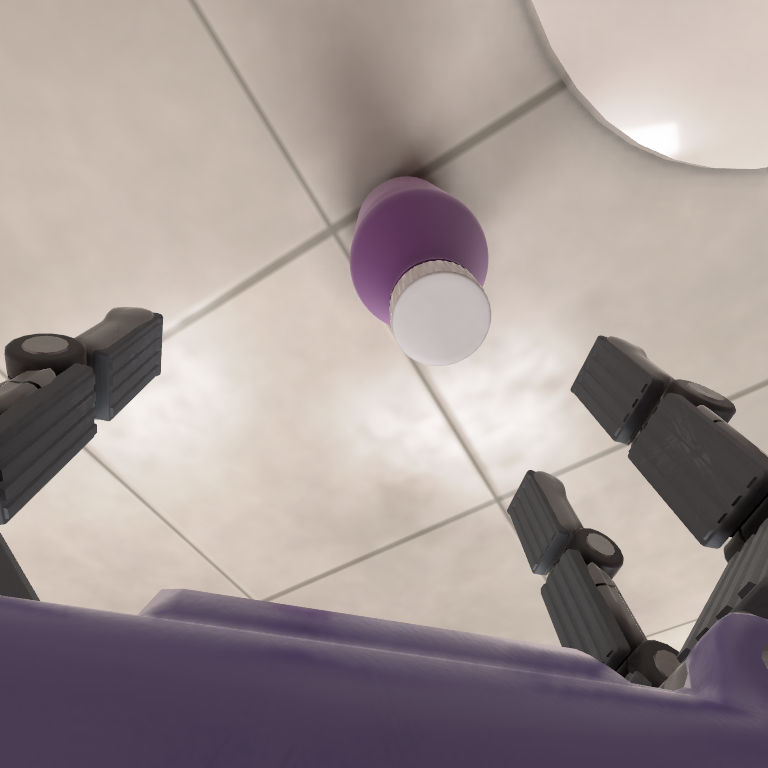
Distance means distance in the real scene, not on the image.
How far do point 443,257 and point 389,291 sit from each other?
2.6 centimetres

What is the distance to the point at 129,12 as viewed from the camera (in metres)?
0.268

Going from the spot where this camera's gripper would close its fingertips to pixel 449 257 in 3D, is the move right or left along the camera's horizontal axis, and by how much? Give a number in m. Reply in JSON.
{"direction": "right", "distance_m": 0.031}

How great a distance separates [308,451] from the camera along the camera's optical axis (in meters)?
0.418

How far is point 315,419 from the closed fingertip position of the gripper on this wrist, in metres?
0.263

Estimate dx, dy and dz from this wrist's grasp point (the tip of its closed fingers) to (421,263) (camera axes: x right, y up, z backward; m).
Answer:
(0.019, 0.045, -0.012)

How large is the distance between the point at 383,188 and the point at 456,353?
0.154 metres

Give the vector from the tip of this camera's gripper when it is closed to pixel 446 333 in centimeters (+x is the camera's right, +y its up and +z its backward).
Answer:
(2.7, 1.9, -0.6)

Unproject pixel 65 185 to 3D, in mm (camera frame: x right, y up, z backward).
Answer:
(-220, 137, -310)

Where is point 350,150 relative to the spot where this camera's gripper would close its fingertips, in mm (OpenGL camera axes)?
(-17, 160, -157)

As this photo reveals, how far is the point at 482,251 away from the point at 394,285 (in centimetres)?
6.5

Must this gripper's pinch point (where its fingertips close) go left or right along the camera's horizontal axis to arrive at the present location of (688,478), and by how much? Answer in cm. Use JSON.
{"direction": "right", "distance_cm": 7.1}

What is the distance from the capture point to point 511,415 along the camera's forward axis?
15.91 inches

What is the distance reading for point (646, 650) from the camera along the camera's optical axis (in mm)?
106

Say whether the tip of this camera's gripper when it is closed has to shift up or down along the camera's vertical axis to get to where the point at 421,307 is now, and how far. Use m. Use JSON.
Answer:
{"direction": "up", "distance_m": 0.027}

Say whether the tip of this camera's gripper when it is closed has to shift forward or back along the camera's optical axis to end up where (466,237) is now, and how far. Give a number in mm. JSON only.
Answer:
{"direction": "forward", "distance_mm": 47}

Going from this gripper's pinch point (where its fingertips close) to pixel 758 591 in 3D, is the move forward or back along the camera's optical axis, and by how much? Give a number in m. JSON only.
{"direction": "back", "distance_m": 0.093}

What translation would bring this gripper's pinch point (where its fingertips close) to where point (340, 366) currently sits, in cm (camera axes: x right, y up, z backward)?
(-3.1, 1.7, -23.1)

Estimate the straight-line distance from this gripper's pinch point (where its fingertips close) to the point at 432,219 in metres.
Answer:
0.088

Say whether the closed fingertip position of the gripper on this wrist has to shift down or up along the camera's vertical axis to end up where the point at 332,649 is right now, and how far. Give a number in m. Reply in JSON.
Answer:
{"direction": "down", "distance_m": 0.017}
